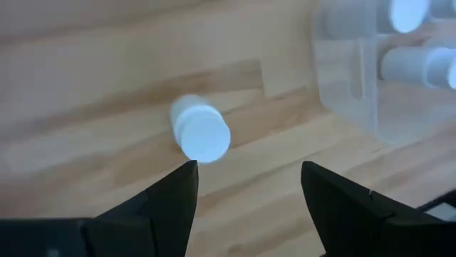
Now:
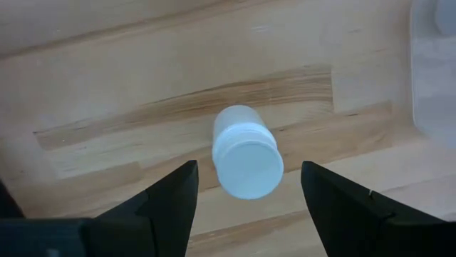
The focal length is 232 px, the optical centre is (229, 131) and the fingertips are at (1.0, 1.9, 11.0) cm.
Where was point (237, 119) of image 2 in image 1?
[192, 103]
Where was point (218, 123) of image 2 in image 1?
[174, 109]
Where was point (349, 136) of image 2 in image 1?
[278, 115]
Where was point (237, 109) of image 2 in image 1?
[189, 97]
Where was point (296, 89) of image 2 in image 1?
[233, 80]
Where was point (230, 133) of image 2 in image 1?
[188, 113]
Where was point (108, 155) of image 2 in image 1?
[73, 147]
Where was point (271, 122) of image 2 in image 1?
[217, 107]
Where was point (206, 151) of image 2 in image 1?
[165, 136]
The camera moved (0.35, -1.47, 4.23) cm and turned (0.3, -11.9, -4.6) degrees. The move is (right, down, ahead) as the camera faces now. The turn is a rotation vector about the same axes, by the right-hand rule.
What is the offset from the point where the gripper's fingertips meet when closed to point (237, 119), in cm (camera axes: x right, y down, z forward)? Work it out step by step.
Same point in image 1: (192, 103)
Lens distortion: small
With the camera's turn undone = (192, 103) rotated by (-0.3, 11.9, 4.6) degrees = (243, 104)
Disparity in y = 104 - 119 = -15 px
Pixels from centre = 104 - 131 = -27 px
Depth = (focal length * move down - pixels from centre * move ahead) / disparity = (232 * (-1.47) - (-27) * 4.23) / (-15) = (-341.04 - (-114.21)) / (-15) = -226.83 / (-15) = 15.1 cm
Right of the camera = (x - centre x) * depth / focal length = (237 - 229) * 15.1 / 232 = 0.5 cm
Down from the camera = (y - centre y) * depth / focal length = (119 - 131) * 15.1 / 232 = -0.8 cm
Offset = (right, down, depth) - fingertips = (0.5, -0.8, 15.1) - (1.0, 1.9, 11.0) = (-0.5, -2.7, 4.1) cm
Would the fingertips close on that exact spot? no
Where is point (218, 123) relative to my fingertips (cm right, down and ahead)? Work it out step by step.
Same point in image 1: (174, 109)
Lens distortion: small
With the camera's turn undone = (174, 109) rotated by (-0.3, 11.9, 4.6) degrees = (225, 108)
Disparity in y = 108 - 123 = -15 px
Pixels from centre = 108 - 131 = -23 px
Depth = (focal length * move down - pixels from centre * move ahead) / disparity = (232 * (-1.47) - (-23) * 4.23) / (-15) = (-341.04 - (-97.29)) / (-15) = -243.75 / (-15) = 16.2 cm
Right of the camera = (x - centre x) * depth / focal length = (218 - 229) * 16.2 / 232 = -0.8 cm
Down from the camera = (y - centre y) * depth / focal length = (123 - 131) * 16.2 / 232 = -0.6 cm
Offset = (right, down, depth) - fingertips = (-0.8, -0.6, 16.2) - (1.0, 1.9, 11.0) = (-1.8, -2.5, 5.2) cm
Would the fingertips close on that exact spot? no
